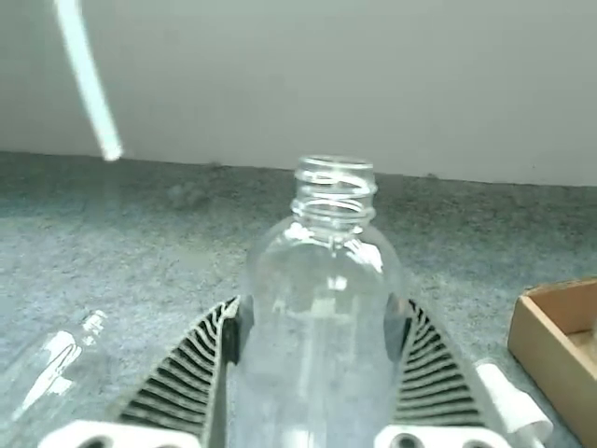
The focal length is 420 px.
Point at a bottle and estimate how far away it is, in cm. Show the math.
Position in the image: (322, 310)
Edge pixels: (241, 299), (406, 309)
Apparent span = sqrt((406 - 241)^2 + (309 - 299)^2) = 165 px
Real span: about 5.2 cm
Distance = focal length * real span / apparent span = 420 * 5.2 / 165 = 13.2 cm
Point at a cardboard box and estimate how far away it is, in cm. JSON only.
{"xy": [550, 340], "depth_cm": 20.7}
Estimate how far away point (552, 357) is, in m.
0.208
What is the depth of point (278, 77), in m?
0.429
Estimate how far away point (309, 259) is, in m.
0.126
